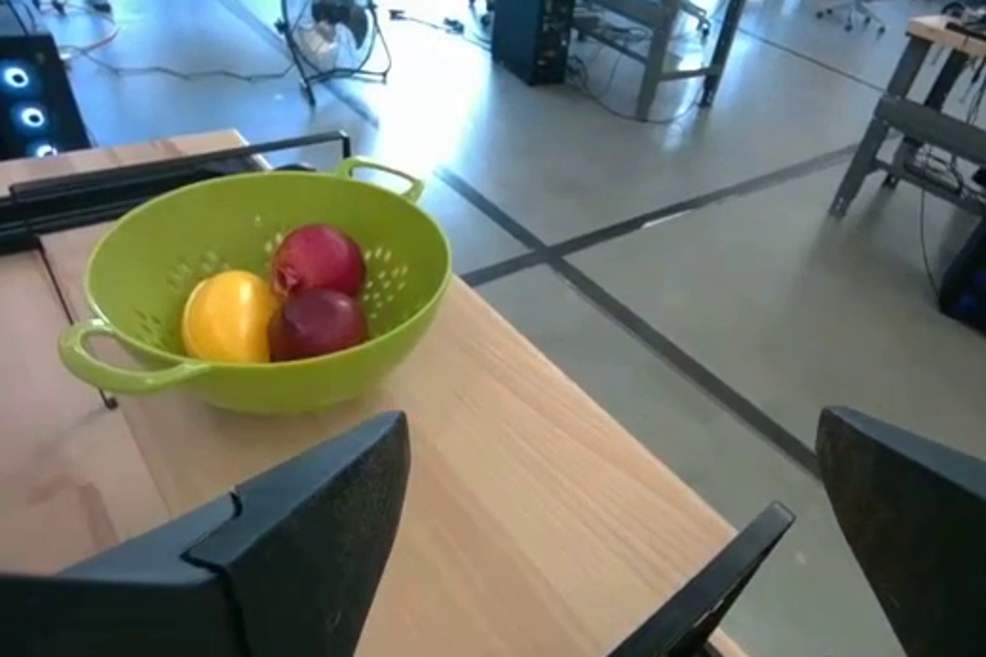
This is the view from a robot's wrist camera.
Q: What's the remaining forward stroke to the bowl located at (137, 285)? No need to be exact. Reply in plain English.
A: 17 centimeters from the fingertips.
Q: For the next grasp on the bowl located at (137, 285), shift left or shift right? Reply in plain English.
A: It's left for the bowl located at (137, 285).
